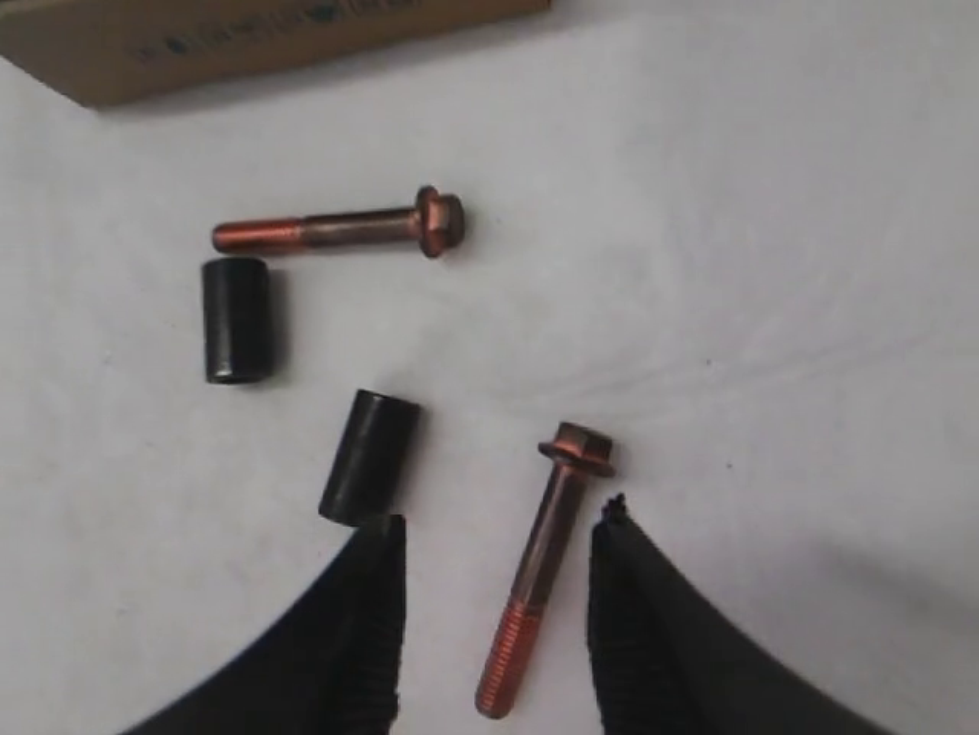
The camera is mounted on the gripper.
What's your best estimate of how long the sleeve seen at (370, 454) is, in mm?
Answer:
33 mm.
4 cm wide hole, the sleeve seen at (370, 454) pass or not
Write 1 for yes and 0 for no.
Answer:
1
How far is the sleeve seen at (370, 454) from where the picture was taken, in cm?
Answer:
18.6 cm.
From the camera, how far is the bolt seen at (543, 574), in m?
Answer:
0.182 m.
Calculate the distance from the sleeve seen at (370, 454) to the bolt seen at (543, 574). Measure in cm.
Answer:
5.1 cm.
